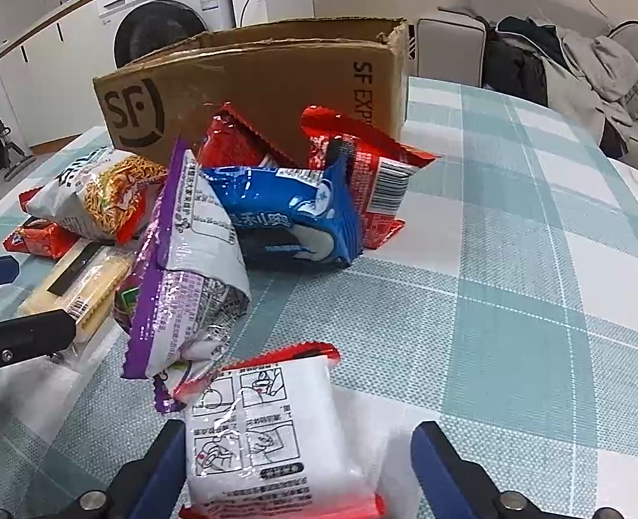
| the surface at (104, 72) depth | 1487mm |
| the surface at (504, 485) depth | 100mm |
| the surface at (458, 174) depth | 262mm |
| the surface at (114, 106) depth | 215mm |
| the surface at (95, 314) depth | 158mm |
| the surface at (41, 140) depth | 1907mm |
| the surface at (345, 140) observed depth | 165mm |
